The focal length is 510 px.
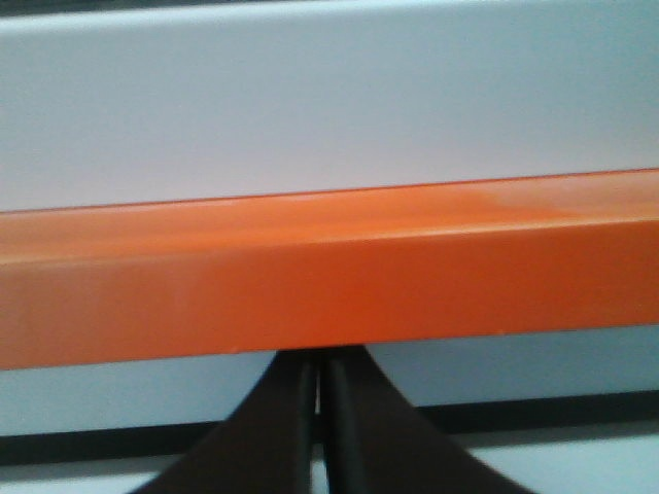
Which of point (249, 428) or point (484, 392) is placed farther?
point (484, 392)

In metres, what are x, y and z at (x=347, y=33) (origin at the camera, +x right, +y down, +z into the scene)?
(0.006, -0.040, 0.104)

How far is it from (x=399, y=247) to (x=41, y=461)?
0.134 m

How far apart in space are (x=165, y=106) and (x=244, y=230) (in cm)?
3.6

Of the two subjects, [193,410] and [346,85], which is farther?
[193,410]

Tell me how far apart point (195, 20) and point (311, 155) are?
37 millimetres

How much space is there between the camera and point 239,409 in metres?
0.079

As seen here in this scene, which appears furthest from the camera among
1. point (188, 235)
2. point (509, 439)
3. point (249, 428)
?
point (509, 439)

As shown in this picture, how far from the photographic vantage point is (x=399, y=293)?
9.0cm

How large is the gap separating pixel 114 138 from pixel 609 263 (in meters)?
0.102

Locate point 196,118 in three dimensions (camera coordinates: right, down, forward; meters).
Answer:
(-0.026, -0.024, 0.111)

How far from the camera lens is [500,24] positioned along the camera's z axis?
10.6 centimetres

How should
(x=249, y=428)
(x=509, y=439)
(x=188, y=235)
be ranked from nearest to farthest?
(x=249, y=428) < (x=188, y=235) < (x=509, y=439)

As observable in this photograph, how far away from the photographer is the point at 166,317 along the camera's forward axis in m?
0.089

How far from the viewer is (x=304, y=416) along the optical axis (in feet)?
0.256

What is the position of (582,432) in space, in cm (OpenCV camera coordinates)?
(7.6, 5.9, 14.6)

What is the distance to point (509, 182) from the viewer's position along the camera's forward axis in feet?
0.380

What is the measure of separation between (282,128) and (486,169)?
0.159 feet

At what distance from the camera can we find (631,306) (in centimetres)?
9.1

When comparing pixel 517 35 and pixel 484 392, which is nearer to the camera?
pixel 517 35

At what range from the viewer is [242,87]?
0.108 meters

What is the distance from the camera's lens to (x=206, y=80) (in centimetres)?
10.7

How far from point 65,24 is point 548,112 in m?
0.105
